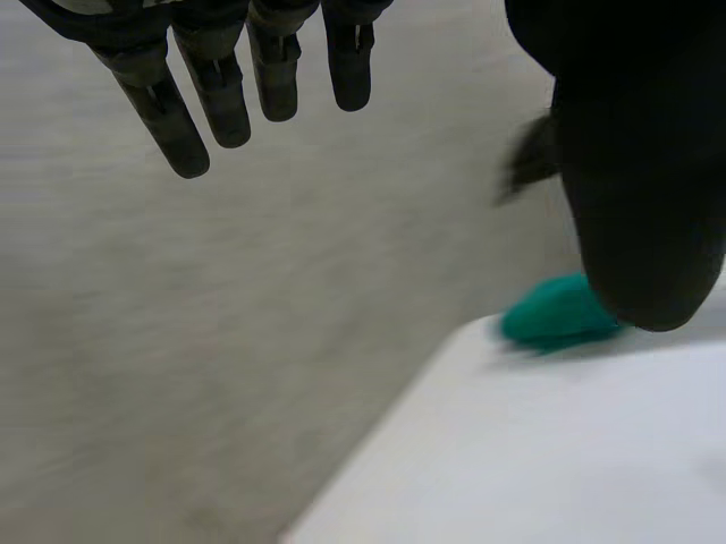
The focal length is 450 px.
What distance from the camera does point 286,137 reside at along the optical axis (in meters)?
0.835

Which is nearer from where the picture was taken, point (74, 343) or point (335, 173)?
point (74, 343)

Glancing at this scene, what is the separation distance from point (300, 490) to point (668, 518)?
0.480 metres

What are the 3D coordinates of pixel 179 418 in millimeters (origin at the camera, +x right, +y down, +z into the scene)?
(-245, 190, 588)

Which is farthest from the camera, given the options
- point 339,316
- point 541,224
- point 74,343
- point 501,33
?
point 501,33

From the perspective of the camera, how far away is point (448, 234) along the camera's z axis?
1037mm

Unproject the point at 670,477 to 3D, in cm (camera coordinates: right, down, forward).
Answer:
(24.3, 16.0, 34.9)

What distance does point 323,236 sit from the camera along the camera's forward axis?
820 mm

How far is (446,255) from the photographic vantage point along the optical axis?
3.312 ft

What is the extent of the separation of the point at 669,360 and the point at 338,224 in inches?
22.21

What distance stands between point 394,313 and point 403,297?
0.045 m

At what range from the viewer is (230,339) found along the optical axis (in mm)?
660

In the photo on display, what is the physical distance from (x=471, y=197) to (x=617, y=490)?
2.812 ft

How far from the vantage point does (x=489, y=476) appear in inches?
18.73

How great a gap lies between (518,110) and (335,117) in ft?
2.577

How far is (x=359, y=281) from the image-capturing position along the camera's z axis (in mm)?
838

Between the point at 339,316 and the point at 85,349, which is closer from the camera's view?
the point at 85,349

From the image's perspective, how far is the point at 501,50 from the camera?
1490 millimetres

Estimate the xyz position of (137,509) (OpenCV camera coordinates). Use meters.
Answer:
(-0.272, 0.282, 0.531)

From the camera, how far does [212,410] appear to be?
2.016ft

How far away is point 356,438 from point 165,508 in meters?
0.302

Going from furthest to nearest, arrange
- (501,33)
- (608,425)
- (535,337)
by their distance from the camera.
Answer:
(501,33), (535,337), (608,425)

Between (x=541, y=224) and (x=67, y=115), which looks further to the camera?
(x=541, y=224)
